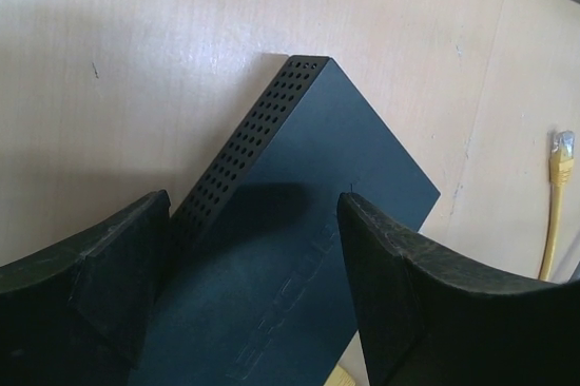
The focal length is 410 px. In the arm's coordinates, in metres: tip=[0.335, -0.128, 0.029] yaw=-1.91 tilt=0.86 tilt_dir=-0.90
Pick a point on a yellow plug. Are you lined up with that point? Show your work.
Yellow plug: pixel (341, 383)
Where the gripper would land if lowered vertically: (253, 199)
Gap right in the image ~ 0.054 m
Gap up in the image ~ -0.107 m
Image right, in the arm's axes = (cos(yaw), sin(yaw)) = (cos(-1.91), sin(-1.91)) = (-0.333, -0.943)
Image up, in the arm's axes = (-sin(yaw), cos(yaw)) = (0.943, -0.333)
Move = gap right * image right + gap up * image up = 0.054 * (-0.333, -0.943) + (-0.107) * (0.943, -0.333) = (-0.119, -0.015) m
New position = tip + move = (0.335, -0.128) + (-0.119, -0.015) = (0.216, -0.143) m
Length of the move = sqrt((-0.119)**2 + (-0.015)**2) = 0.120 m
Lined up (within 0.02 m)? 0.120 >= 0.02, so no
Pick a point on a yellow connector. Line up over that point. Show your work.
Yellow connector: pixel (560, 163)
Where the gripper would land if lowered vertically: (253, 199)
Gap right in the image ~ 0.276 m
Gap up in the image ~ -0.024 m (measured parallel to the ground, though from here the point appears above the landing spot)
Image right, in the arm's axes = (cos(yaw), sin(yaw)) = (cos(-1.91), sin(-1.91)) = (-0.333, -0.943)
Image up, in the arm's axes = (-sin(yaw), cos(yaw)) = (0.943, -0.333)
Move = gap right * image right + gap up * image up = 0.276 * (-0.333, -0.943) + (-0.024) * (0.943, -0.333) = (-0.115, -0.252) m
New position = tip + move = (0.335, -0.128) + (-0.115, -0.252) = (0.220, -0.380) m
Length of the move = sqrt((-0.115)**2 + (-0.252)**2) = 0.277 m
Lined up to begin with (within 0.02 m)? 0.277 >= 0.02, so no
